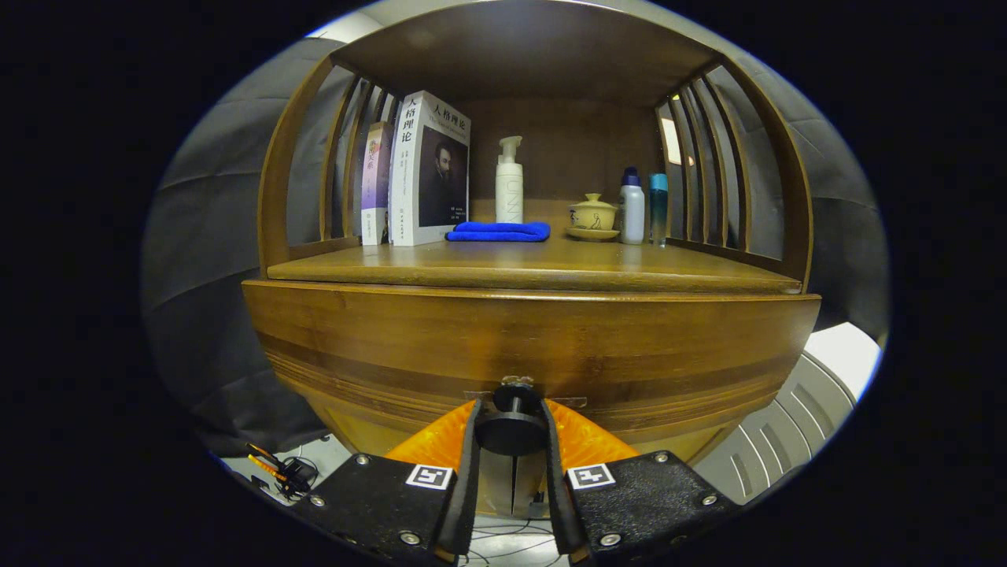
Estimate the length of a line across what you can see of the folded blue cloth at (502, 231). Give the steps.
Physical size ≈ 14.4 cm
Opposite edges: (449, 231), (549, 231)
Size in the image = 549 - 449 = 100 px
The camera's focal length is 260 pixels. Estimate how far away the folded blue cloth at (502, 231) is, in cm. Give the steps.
Depth = focal length · physical size / size in the image = 260 · 14.4 / 100 = 37.4 cm
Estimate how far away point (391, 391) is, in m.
0.162
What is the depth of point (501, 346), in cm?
14.2
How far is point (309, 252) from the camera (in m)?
0.247
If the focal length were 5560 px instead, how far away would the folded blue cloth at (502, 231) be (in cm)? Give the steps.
Depth = focal length · physical size / size in the image = 5560 · 14.4 / 100 = 800.6 cm
